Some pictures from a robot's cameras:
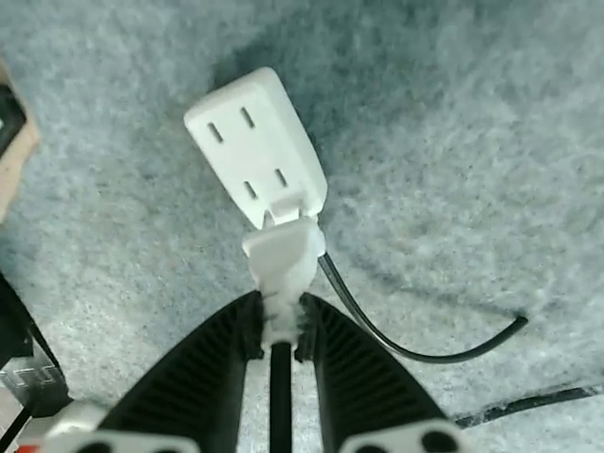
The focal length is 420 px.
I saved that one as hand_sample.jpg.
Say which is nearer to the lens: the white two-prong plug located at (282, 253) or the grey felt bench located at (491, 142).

Going with the white two-prong plug.

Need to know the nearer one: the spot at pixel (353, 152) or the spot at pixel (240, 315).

I'd say the spot at pixel (240, 315).

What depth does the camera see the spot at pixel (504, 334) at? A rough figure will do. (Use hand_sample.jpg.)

19 centimetres.

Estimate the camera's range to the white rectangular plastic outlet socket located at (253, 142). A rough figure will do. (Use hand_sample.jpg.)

13 centimetres.

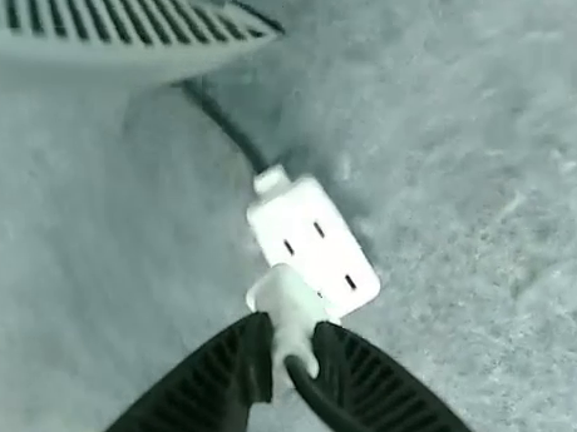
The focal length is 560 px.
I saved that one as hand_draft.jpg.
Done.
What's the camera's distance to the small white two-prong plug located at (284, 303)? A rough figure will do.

Maybe 13 centimetres.

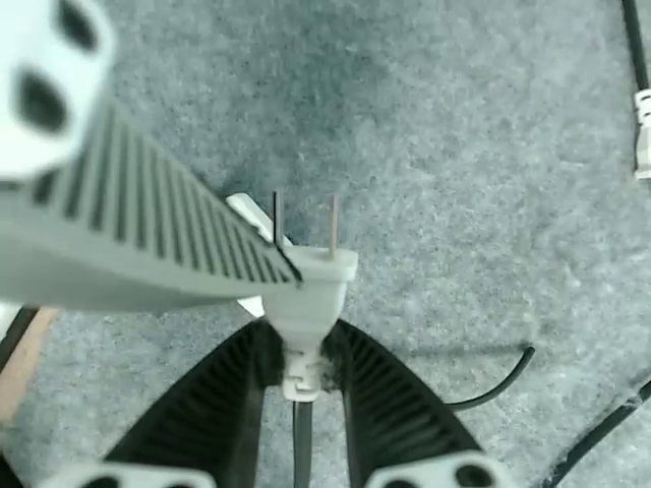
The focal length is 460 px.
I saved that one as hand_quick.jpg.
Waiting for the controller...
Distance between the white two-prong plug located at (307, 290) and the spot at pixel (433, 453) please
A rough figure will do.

approx 4 centimetres

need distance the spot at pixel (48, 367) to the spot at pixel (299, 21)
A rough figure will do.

Straight line: 18 centimetres.

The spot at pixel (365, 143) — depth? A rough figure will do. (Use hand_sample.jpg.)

Roughly 15 centimetres from the viewpoint.

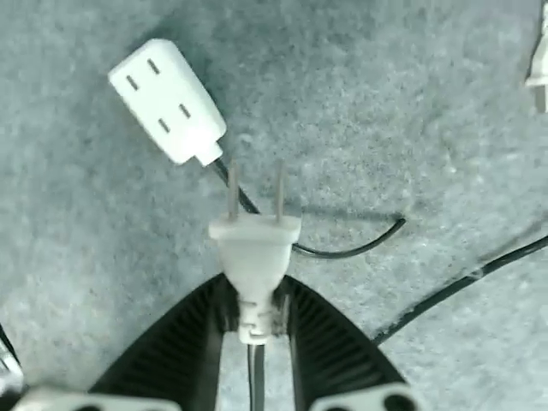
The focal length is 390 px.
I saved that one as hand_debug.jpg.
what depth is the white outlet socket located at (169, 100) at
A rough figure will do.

Looks like 17 centimetres.

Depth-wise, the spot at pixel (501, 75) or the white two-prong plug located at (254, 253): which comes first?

That would be the white two-prong plug located at (254, 253).

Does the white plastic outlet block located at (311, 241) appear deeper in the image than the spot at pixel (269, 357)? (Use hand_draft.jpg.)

Yep.

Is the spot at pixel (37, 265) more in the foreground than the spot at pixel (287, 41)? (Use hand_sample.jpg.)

Nope.

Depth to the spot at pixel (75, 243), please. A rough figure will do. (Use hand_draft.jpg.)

About 21 centimetres.

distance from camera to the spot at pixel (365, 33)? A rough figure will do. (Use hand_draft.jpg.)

Approximately 21 centimetres.

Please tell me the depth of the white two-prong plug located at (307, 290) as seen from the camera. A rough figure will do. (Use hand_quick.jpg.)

Its depth is about 11 centimetres.

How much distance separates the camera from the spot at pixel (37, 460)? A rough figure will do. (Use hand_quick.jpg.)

Around 19 centimetres.

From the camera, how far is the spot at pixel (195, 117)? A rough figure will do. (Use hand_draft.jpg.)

Around 21 centimetres.

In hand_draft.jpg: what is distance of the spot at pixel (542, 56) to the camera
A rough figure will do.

That's 21 centimetres.

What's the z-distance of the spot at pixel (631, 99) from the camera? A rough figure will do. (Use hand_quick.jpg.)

Roughly 21 centimetres.

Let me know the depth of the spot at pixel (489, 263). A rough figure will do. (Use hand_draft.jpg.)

The depth is 21 centimetres.

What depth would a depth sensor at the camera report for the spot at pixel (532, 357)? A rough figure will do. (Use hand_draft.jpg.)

21 centimetres, roughly.

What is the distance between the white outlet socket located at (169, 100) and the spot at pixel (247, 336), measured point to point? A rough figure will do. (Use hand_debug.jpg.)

Best guess: 11 centimetres.

